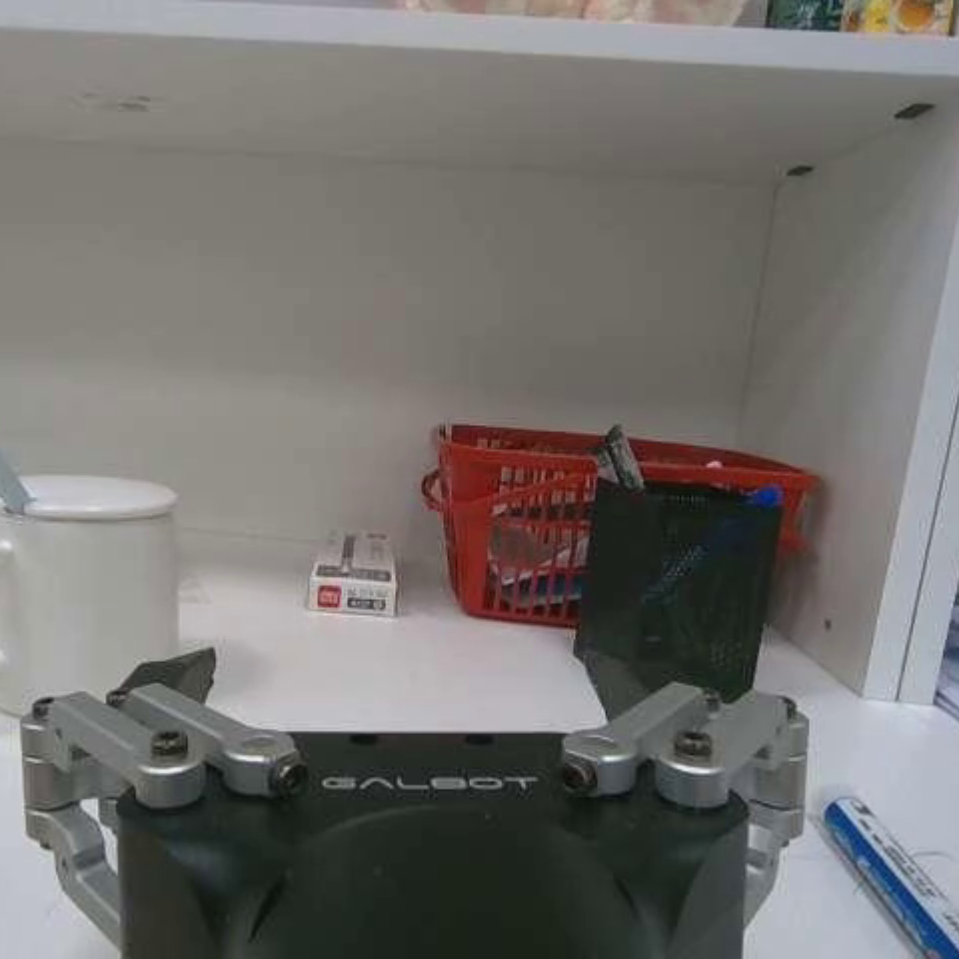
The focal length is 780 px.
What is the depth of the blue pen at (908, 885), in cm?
26.5
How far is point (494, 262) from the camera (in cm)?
64.3
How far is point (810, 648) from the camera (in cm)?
49.9
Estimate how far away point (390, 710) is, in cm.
37.8
